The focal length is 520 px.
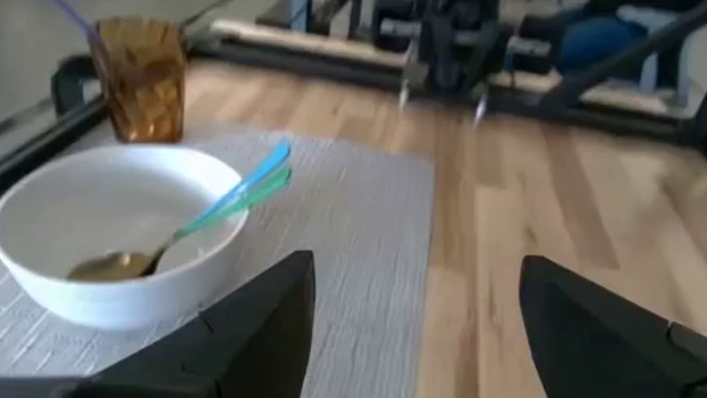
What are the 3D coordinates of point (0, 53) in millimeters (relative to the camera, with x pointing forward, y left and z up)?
(3425, 2284, 948)

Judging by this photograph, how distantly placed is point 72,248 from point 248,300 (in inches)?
14.21

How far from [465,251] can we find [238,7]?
4290 millimetres

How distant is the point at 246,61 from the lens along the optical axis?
32.40 inches

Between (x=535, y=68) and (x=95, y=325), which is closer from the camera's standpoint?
(x=95, y=325)

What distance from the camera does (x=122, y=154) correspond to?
1.360 feet

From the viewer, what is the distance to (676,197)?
60.8 centimetres

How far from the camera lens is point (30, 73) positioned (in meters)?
3.227

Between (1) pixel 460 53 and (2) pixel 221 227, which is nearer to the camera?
(2) pixel 221 227

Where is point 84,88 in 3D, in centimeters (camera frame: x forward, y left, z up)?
(66.6, 34.0, 14.1)

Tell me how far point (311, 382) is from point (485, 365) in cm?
12.7

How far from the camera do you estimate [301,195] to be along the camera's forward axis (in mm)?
532

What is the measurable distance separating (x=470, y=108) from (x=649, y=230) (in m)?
0.324

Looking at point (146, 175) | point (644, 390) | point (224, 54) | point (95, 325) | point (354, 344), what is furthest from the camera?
point (224, 54)

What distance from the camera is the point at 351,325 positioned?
15.41 inches

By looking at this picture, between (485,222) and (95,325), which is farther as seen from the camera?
(485,222)

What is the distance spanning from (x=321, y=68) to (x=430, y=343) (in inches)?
21.33

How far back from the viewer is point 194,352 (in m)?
0.065

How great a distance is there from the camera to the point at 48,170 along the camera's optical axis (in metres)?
0.378

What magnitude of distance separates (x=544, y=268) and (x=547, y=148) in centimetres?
64.3

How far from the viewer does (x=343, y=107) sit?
2.404 ft

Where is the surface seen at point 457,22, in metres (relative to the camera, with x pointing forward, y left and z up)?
(0.513, -0.106, 0.179)

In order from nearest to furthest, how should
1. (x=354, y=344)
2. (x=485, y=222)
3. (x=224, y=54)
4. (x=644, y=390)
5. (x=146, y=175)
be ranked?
(x=644, y=390)
(x=354, y=344)
(x=146, y=175)
(x=485, y=222)
(x=224, y=54)
